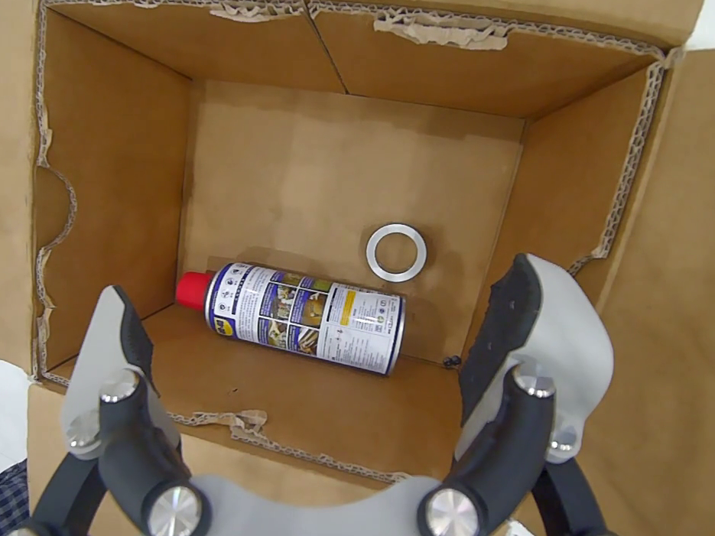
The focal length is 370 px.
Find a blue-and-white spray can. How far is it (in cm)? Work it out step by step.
Pixel: (303, 317)
Edges: (177, 288), (402, 338)
Size in the image = sqrt((402 - 177)**2 + (338 - 288)**2) = 230 px
Physical size ~ 19.0 cm
Distance from the camera = focal length * physical size / size in the image = 370 * 19.0 / 230 = 30.6 cm
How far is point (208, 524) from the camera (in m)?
0.05
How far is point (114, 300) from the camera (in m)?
0.11
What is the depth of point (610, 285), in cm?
15.3
